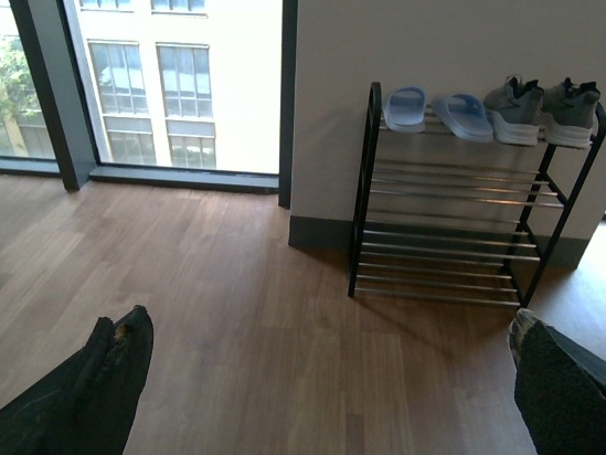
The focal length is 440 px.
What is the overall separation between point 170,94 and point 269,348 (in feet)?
3.693

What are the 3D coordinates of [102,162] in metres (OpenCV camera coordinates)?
(-0.832, -0.267, 1.791)

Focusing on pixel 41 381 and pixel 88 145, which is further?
pixel 88 145

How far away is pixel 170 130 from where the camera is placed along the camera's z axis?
1749mm

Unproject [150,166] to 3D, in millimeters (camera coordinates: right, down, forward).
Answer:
(-628, -252, 1794)

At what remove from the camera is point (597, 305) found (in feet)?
3.750

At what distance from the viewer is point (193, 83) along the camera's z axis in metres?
1.643

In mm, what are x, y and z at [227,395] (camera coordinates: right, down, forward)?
(-154, 345, 895)

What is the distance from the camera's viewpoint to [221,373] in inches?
36.89

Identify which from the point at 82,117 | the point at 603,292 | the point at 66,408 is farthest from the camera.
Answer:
the point at 82,117

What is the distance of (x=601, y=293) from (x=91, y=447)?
1.393 metres

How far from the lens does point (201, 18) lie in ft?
4.921

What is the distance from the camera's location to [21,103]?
1767mm

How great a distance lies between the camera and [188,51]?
5.164 feet

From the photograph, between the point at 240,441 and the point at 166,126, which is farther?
the point at 166,126

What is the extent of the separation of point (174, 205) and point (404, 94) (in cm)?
89.4

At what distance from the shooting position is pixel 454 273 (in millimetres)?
1187

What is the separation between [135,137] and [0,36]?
0.610 metres

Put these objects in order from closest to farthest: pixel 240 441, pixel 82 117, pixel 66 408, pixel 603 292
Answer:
pixel 66 408 < pixel 240 441 < pixel 603 292 < pixel 82 117

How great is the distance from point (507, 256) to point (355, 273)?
42.6cm

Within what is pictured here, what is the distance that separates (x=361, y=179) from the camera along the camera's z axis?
1158mm

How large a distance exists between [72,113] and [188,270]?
0.823m

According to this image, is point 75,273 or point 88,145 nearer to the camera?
point 75,273
